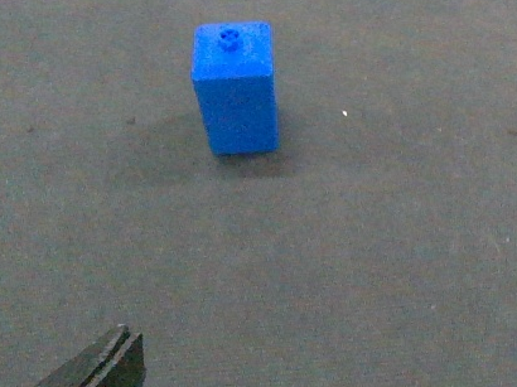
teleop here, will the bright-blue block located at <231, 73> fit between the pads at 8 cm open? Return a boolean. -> true
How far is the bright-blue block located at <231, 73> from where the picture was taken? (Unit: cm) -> 29.2 cm
